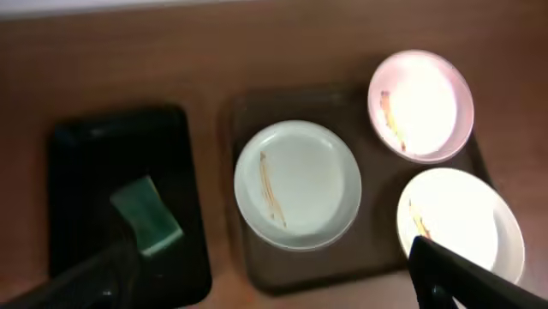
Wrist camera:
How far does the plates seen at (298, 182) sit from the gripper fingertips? 33.7 centimeters
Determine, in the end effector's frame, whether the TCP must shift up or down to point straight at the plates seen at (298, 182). down
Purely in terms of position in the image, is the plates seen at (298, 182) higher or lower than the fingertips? higher
